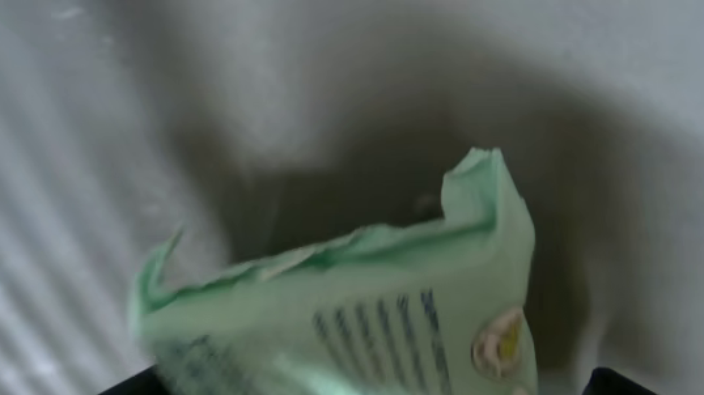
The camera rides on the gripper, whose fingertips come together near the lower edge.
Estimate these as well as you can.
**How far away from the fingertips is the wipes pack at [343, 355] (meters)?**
About 0.028 meters.

